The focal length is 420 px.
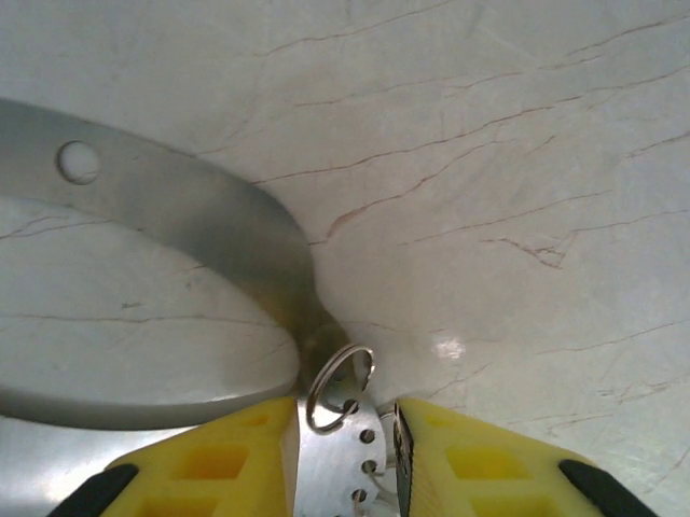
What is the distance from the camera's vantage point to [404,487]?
8.1 centimetres

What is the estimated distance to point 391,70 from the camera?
0.298 ft

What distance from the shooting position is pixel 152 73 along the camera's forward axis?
0.087 metres

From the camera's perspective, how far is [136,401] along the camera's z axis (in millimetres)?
105

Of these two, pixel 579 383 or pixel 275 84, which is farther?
pixel 579 383

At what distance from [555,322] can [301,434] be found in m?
0.072

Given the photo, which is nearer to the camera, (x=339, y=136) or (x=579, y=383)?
(x=339, y=136)

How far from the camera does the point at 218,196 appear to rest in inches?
3.71

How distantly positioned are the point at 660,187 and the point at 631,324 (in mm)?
36

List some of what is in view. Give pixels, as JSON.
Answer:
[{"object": "keyring", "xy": [314, 403]}]

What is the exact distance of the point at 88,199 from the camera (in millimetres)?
92

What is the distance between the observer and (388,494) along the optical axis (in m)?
0.117

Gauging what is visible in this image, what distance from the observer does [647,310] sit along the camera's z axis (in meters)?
0.111

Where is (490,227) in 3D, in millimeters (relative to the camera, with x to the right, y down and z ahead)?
(36, -8, 101)

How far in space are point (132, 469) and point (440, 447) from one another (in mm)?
48

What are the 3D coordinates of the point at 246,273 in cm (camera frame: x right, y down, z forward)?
(-2.2, 0.3, 9.9)

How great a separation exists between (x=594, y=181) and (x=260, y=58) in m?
0.082
